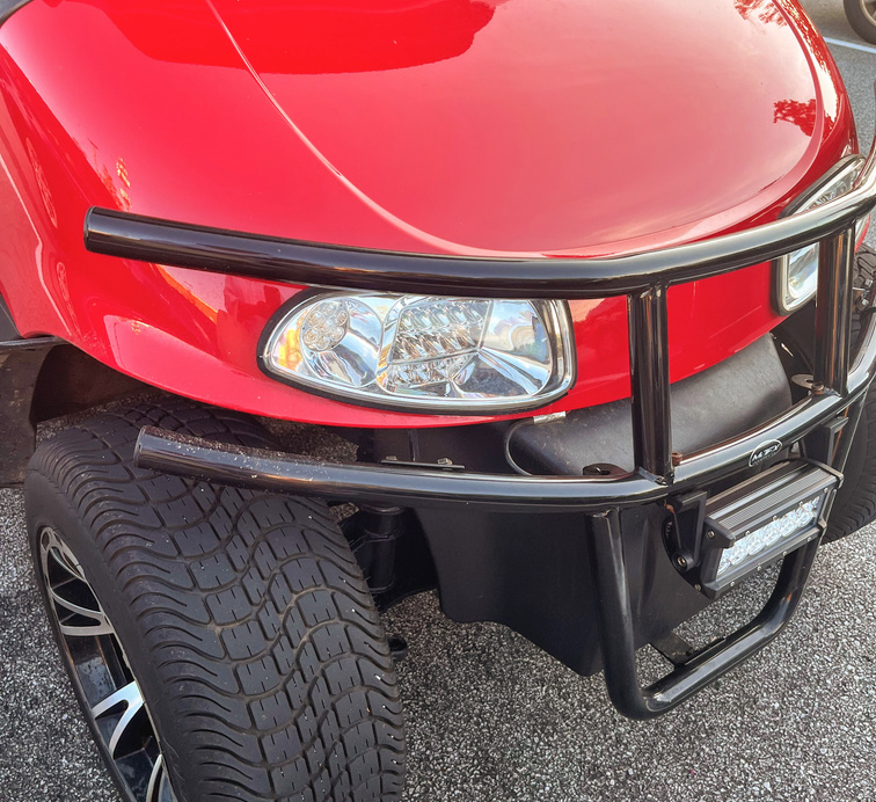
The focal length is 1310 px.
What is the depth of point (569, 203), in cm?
125.9
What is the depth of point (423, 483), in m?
1.205
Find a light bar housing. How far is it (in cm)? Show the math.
Position in the image: (763, 516)
Endpoints: (695, 580), (829, 468)
Apparent size = √((829 − 695)² + (580 − 468)²) = 175 px
Real size ≈ 17.8 cm
Distance from the camera = focal length × real size / apparent size = 1310 × 17.8 / 175 = 133.2 cm
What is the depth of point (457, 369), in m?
1.249
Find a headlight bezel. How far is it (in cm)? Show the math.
Position in the image: (424, 406)
Endpoints: (257, 352), (575, 371)
Apparent size = √((575 − 257)² + (371 − 352)²) = 319 px
Real size ≈ 30.0 cm
Distance from the camera = focal length × real size / apparent size = 1310 × 30.0 / 319 = 123.2 cm
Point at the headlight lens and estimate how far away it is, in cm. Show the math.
Position in the image: (426, 350)
Endpoints: (264, 345), (572, 357)
Apparent size = √((572 − 264)² + (357 − 345)²) = 308 px
Real size ≈ 29.1 cm
Distance from the camera = focal length × real size / apparent size = 1310 × 29.1 / 308 = 123.8 cm
